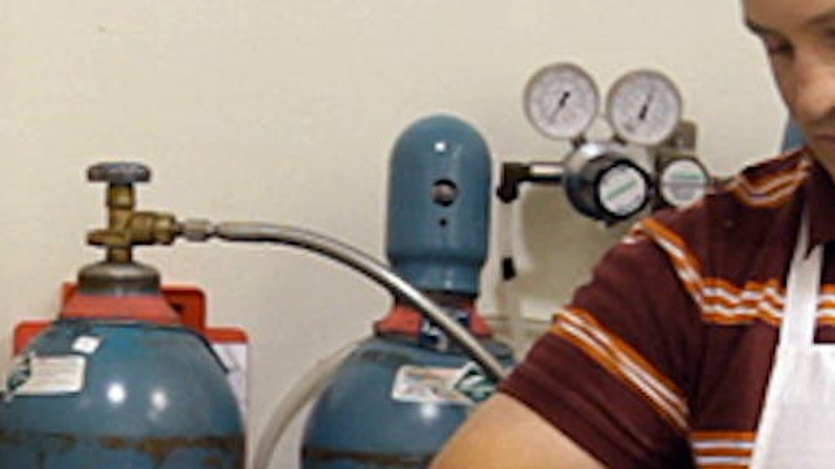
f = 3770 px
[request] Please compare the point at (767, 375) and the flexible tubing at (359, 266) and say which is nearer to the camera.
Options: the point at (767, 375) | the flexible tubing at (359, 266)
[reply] the point at (767, 375)
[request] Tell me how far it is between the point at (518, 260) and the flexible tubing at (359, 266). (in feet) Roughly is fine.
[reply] 1 ft.
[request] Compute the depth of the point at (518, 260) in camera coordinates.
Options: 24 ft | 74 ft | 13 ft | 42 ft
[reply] 13 ft
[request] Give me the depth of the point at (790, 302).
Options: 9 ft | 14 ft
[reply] 9 ft
